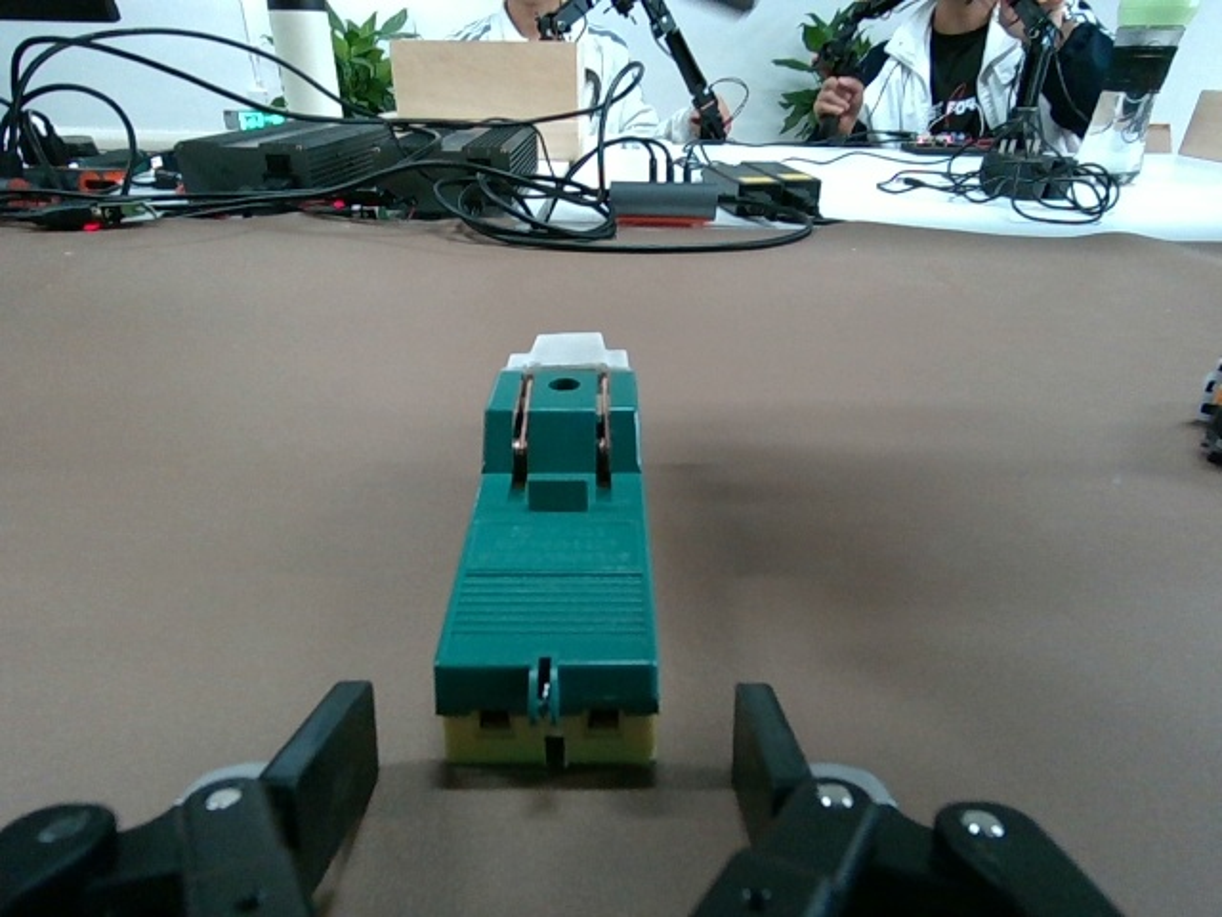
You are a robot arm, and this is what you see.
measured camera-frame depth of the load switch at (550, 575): 16.3 cm
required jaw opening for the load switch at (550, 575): 4.3 cm
